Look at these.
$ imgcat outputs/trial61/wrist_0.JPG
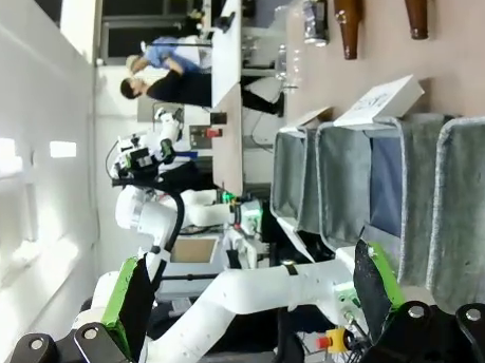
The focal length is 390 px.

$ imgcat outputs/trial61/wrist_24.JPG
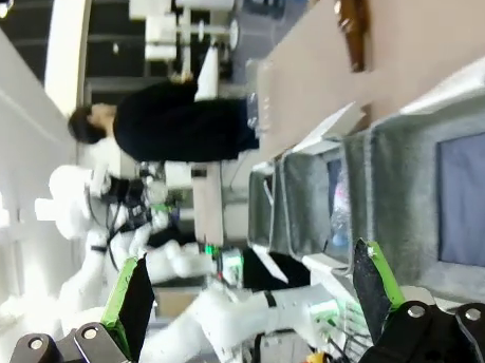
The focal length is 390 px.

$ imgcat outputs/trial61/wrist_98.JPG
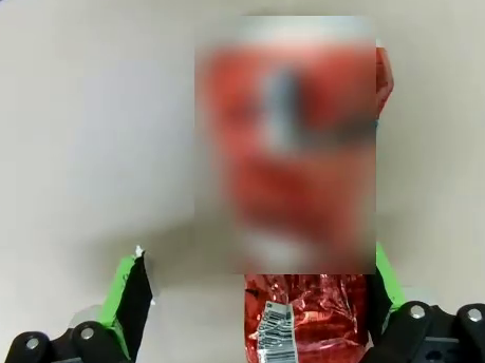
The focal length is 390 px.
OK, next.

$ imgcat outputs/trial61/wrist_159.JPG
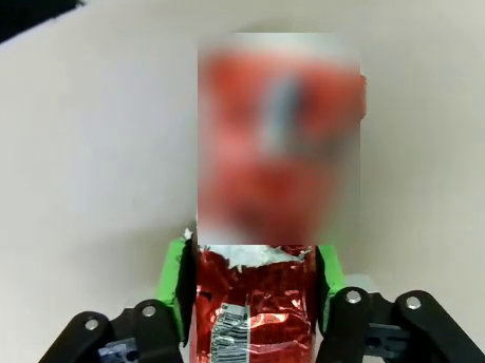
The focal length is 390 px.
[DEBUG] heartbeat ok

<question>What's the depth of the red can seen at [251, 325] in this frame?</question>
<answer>Somewhere near 11.6 centimetres.</answer>
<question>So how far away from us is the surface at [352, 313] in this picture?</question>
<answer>9.5 centimetres from the camera.</answer>
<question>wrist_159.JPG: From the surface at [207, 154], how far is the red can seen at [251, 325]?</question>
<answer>Around 5.5 centimetres.</answer>
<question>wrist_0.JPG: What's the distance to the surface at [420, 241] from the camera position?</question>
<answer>It's about 38.8 centimetres away.</answer>
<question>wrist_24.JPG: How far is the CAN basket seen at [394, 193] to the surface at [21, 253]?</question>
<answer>Estimated: 352.8 centimetres.</answer>
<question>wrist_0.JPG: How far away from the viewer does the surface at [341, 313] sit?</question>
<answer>About 94.3 centimetres.</answer>
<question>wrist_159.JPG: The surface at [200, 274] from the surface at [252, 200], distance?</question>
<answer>About 2.9 centimetres apart.</answer>
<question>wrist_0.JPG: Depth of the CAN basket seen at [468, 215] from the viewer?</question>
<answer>Around 34.9 centimetres.</answer>
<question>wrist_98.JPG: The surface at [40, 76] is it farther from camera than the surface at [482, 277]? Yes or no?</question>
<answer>no</answer>
